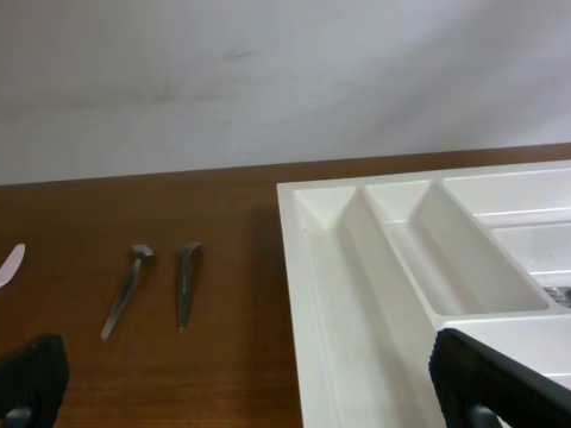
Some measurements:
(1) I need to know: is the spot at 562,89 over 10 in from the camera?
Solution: yep
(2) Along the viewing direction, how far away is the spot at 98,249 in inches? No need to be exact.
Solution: 17
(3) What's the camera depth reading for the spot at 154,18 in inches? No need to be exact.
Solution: 20
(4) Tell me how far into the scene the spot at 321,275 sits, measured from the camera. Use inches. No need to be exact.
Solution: 15
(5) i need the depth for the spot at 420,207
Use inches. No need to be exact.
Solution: 18
